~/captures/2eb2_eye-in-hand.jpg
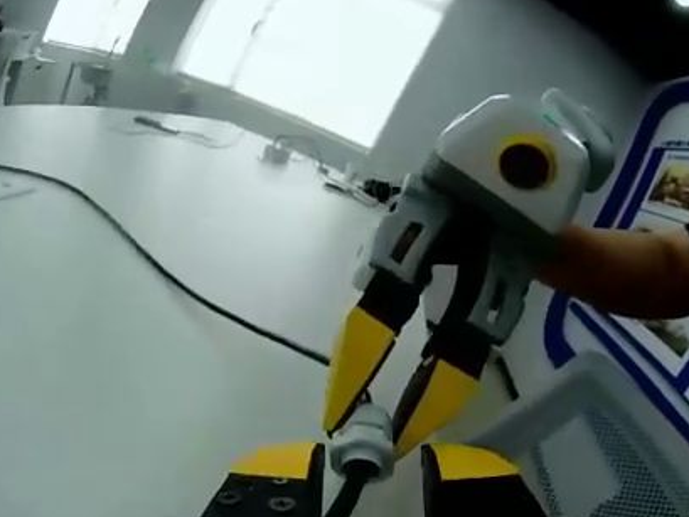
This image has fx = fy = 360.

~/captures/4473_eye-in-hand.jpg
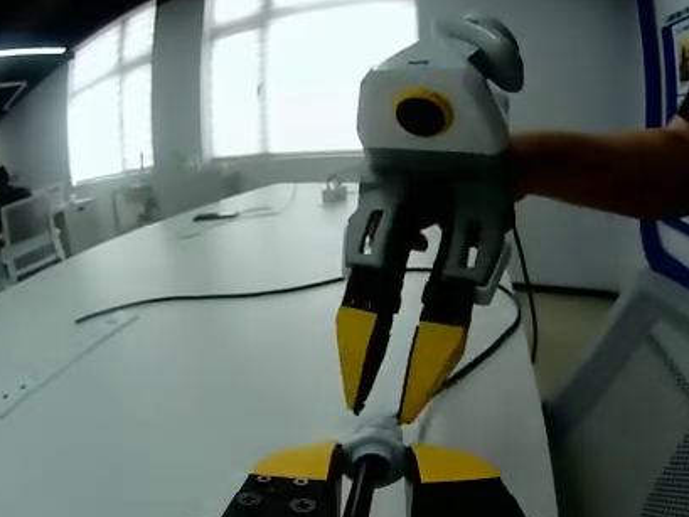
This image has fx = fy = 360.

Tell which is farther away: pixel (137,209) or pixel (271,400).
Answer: Pixel (137,209).
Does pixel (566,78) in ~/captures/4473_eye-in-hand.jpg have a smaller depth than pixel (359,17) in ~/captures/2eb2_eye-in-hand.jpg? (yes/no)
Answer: Yes.
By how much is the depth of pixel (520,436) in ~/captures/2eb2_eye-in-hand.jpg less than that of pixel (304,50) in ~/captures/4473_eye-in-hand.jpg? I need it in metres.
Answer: 2.10 m.
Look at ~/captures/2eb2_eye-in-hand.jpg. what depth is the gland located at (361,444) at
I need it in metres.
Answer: About 0.11 m.
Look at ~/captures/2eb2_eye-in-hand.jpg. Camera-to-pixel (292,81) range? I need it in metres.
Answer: About 2.29 m.
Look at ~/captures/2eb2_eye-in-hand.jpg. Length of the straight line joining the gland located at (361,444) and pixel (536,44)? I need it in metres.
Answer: About 2.68 m.
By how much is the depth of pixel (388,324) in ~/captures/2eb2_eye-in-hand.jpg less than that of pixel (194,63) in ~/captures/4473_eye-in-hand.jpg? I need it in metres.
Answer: 2.44 m.
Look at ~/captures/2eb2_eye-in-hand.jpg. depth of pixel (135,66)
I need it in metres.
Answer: About 2.36 m.
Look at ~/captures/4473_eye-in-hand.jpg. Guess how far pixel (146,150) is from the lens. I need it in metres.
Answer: About 3.07 m.
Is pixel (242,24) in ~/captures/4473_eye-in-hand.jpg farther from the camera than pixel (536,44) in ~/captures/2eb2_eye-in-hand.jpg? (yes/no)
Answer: Yes.
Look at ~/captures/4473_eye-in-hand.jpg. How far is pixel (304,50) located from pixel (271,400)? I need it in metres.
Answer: About 2.64 m.
